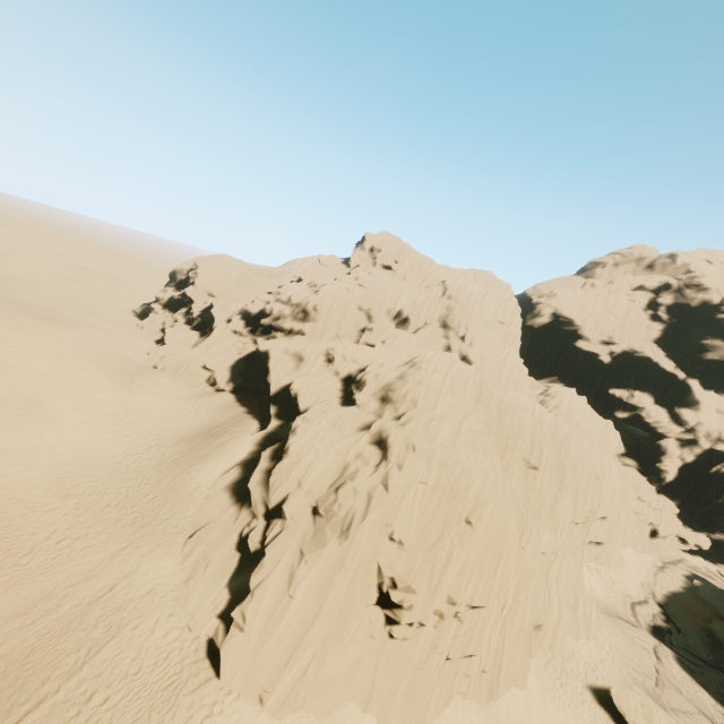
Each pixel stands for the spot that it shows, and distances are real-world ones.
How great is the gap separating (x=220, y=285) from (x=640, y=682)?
214 feet

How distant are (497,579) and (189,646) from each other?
13972 millimetres

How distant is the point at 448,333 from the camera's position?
46750 mm

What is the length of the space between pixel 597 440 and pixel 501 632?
113 feet

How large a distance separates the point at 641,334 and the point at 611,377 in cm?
842

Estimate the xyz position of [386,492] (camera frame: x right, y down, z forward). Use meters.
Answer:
(1.25, 6.72, 18.61)

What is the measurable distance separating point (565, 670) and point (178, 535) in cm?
2577

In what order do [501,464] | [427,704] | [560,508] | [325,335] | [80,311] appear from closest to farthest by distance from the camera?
[427,704] < [501,464] < [560,508] < [325,335] < [80,311]

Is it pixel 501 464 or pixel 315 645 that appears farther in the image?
pixel 501 464

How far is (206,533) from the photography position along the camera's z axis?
791 inches

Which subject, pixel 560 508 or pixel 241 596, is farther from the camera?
pixel 560 508

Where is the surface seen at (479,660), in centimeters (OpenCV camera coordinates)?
(588, 1498, 1819)

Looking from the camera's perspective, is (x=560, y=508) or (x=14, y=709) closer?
(x=14, y=709)

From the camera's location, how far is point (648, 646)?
28.0 metres

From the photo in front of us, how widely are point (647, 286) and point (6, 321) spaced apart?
275ft

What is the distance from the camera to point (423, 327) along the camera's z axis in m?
46.6

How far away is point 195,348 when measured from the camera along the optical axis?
150ft

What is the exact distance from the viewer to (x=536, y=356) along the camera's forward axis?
6038 centimetres

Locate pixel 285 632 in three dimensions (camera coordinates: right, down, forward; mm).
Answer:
(-3184, 11297, 15094)

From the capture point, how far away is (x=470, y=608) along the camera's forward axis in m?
17.3

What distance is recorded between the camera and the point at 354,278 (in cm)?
4678

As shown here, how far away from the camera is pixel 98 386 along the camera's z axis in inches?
1264

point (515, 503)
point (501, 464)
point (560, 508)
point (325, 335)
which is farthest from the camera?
point (325, 335)
